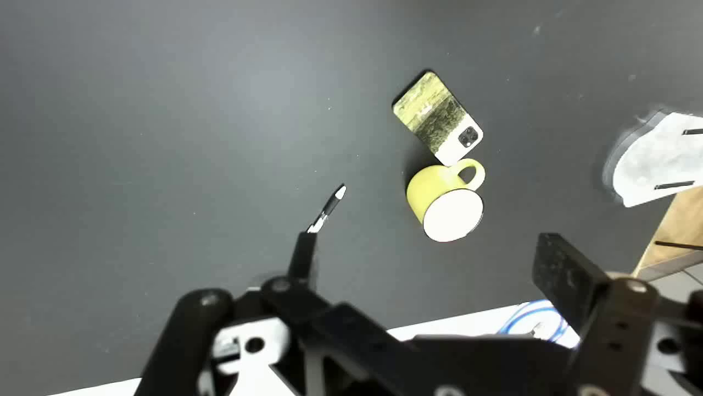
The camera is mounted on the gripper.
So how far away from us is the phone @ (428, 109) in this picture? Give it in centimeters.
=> 57.2 centimeters
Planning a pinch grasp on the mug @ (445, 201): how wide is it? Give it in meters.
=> 0.099 meters
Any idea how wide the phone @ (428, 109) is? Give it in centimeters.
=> 7.5 centimeters
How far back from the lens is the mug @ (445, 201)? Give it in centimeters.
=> 57.0 centimeters
